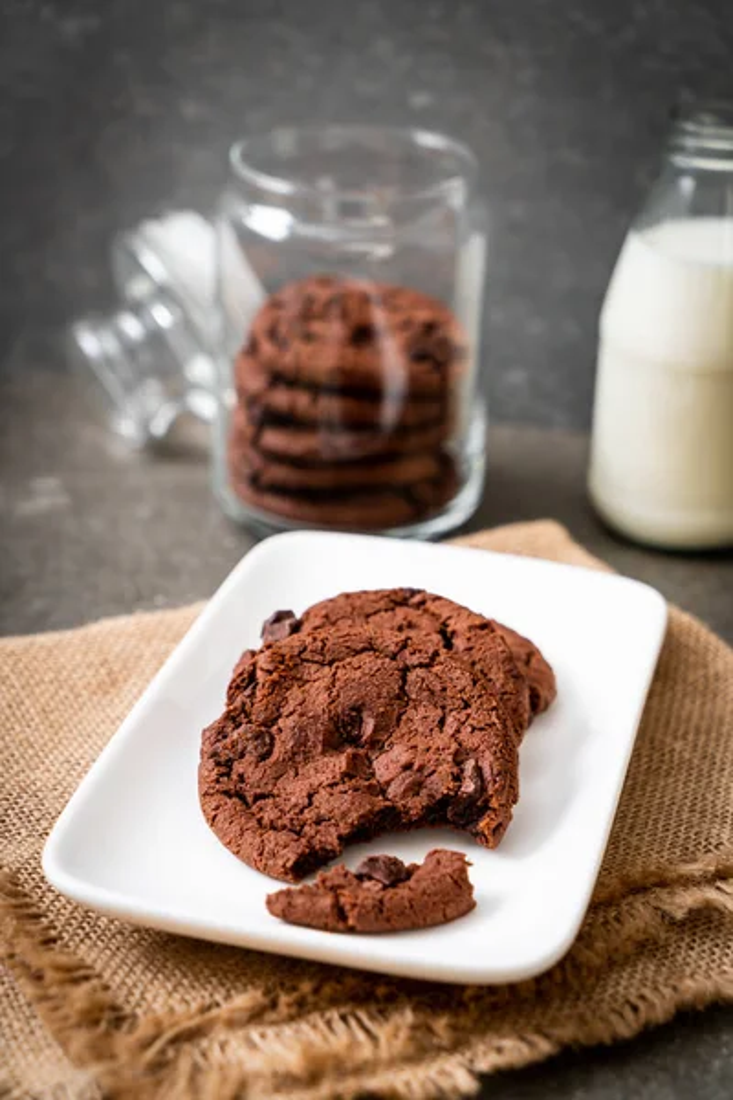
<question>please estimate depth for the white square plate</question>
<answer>The camera is 600mm from the white square plate.</answer>
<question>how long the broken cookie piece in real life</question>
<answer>Best guess, 52mm.</answer>
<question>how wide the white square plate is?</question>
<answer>Approximately 170mm.</answer>
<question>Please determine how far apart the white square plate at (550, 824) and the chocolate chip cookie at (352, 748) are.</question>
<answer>Just about 57mm.</answer>
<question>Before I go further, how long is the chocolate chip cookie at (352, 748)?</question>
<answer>84mm end to end.</answer>
